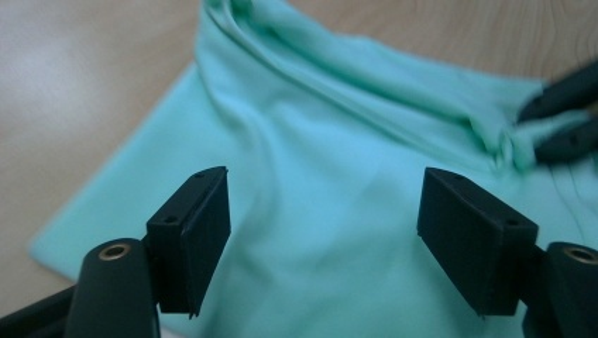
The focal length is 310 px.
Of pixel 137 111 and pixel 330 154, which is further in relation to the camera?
pixel 137 111

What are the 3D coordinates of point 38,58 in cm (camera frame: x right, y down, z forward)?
(-14.5, -6.2, 16.9)

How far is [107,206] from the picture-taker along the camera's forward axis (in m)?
0.128

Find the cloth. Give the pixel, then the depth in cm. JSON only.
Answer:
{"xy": [318, 162], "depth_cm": 12.8}

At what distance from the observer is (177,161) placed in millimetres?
140

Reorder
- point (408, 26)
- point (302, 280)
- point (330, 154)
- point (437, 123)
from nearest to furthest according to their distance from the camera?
point (302, 280) < point (330, 154) < point (437, 123) < point (408, 26)

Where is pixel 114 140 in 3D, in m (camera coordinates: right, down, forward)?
(-0.087, -0.014, 0.144)

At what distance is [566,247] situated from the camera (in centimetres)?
6.2

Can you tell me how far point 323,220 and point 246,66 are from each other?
10.2cm

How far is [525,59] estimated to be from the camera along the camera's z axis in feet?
0.611

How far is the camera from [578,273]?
5.5cm

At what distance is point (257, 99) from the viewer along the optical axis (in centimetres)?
15.7

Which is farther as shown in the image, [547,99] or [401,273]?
[547,99]

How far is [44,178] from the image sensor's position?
0.438ft

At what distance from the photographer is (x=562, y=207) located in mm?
115

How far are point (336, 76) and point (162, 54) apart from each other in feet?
0.332

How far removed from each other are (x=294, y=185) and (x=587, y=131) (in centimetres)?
11.7

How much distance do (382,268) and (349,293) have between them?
0.014 meters
